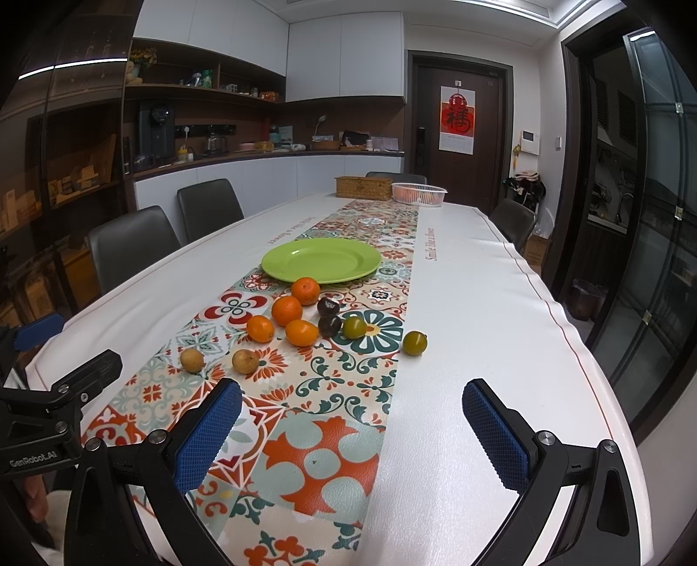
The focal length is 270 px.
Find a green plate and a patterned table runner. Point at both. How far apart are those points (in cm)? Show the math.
Green plate: at (327, 260), depth ≈ 50.8 cm
Patterned table runner: at (284, 494), depth ≈ 15.3 cm
Gap in the image plane ≈ 21.6 cm
Depth gap = 50.8 - 15.3 = 35.5 cm
Straight-line distance = √(gap in the image plane² + depth gap²) = √(21.6² + 35.5²) = 41.6 cm
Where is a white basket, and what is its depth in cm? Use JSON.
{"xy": [410, 193], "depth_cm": 109.0}
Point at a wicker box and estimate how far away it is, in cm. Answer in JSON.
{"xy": [349, 187], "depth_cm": 117.3}
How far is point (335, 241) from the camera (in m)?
0.564
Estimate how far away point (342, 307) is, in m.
0.374
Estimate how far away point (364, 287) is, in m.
0.430
